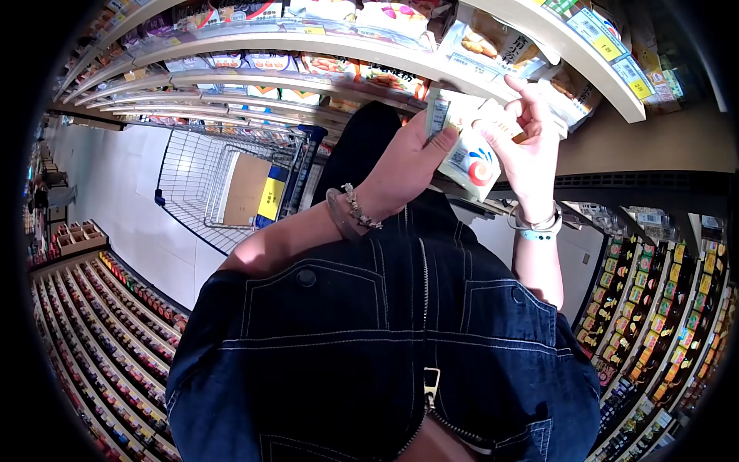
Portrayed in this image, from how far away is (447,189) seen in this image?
23.7 centimetres

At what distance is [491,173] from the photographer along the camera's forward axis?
213mm

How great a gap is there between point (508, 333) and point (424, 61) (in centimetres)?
39.3

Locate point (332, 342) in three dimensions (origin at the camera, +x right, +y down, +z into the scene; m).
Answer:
(-0.035, 0.075, 0.142)

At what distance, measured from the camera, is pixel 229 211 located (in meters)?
0.679

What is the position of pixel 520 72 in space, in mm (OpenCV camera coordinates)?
(209, -242, 260)

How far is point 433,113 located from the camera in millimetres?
204

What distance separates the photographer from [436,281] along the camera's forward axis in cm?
18.8

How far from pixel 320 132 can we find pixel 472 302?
545mm

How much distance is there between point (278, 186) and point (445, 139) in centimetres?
77.7

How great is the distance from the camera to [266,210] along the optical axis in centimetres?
82.7

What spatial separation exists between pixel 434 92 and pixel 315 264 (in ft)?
0.611

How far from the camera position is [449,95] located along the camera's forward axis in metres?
0.192

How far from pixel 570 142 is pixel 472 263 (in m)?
0.374

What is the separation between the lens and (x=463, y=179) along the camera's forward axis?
0.213 m

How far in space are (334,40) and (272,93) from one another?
0.497 m

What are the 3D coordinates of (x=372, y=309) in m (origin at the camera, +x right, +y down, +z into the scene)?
(-0.009, 0.057, 0.162)

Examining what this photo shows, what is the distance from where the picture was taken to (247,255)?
0.764 ft
